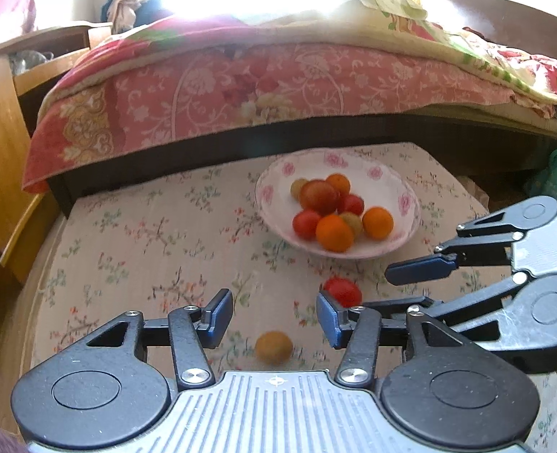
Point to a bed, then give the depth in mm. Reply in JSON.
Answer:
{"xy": [277, 84], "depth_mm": 342}

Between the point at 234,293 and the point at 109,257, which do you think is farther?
the point at 109,257

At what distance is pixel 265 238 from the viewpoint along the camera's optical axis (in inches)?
11.20

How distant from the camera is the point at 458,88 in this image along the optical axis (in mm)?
398

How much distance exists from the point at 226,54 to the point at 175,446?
0.390 m

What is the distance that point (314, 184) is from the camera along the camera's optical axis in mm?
274

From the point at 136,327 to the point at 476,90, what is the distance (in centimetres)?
66.4

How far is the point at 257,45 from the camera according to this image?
0.313 metres

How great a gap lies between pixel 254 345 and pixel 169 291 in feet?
0.314

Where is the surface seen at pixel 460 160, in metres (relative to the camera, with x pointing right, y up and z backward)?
(0.436, 0.162, -0.524)

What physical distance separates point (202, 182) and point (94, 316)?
22.2 cm

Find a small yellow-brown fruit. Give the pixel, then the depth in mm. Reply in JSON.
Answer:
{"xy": [274, 347], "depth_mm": 182}

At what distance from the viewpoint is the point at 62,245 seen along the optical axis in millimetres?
265

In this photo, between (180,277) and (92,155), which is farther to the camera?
(92,155)

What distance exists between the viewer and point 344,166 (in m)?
0.348

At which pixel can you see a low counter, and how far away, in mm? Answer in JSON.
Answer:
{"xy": [133, 235], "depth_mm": 284}

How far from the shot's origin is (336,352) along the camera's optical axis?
19.7 cm

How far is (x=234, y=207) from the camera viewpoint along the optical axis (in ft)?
1.051

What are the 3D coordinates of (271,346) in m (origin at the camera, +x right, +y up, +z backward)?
(-0.005, -0.087, -0.183)

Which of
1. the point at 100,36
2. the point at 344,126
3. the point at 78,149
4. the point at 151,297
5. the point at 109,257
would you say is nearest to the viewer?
the point at 151,297
